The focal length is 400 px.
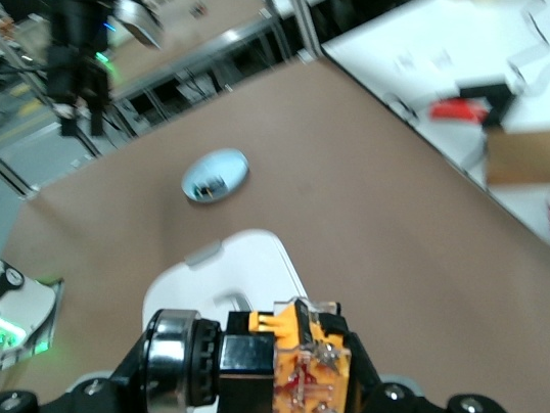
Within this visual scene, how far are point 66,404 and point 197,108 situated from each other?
1402 mm

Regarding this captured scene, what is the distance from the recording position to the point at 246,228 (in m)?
0.884

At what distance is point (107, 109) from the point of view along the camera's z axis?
0.561 m

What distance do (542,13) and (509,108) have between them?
1.527ft

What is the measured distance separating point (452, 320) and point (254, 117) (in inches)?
33.88

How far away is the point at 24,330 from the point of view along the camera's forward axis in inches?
33.96

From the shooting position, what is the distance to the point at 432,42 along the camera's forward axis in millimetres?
1166

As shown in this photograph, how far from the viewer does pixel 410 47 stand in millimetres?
1197

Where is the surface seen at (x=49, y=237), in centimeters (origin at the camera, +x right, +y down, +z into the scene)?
(-66.2, 9.2, 116.5)

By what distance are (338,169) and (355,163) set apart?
0.040 m

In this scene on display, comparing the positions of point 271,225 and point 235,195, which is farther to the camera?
point 235,195

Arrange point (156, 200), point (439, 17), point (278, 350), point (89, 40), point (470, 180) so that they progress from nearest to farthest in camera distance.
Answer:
point (278, 350), point (89, 40), point (470, 180), point (156, 200), point (439, 17)

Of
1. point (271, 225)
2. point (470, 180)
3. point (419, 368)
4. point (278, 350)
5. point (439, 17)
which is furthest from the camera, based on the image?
point (439, 17)

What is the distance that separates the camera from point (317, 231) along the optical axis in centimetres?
80.1

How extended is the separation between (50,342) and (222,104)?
2.911 feet

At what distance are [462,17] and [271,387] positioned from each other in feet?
4.591

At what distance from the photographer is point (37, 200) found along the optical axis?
4.488ft

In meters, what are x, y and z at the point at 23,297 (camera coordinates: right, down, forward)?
(-0.550, 0.200, 0.864)

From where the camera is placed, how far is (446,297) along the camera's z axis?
60.6 centimetres

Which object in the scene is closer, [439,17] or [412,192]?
[412,192]

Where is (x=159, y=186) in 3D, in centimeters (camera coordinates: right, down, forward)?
(-33.1, -5.7, 114.3)

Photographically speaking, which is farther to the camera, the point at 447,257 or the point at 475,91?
the point at 475,91

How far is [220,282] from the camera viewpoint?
58.4cm
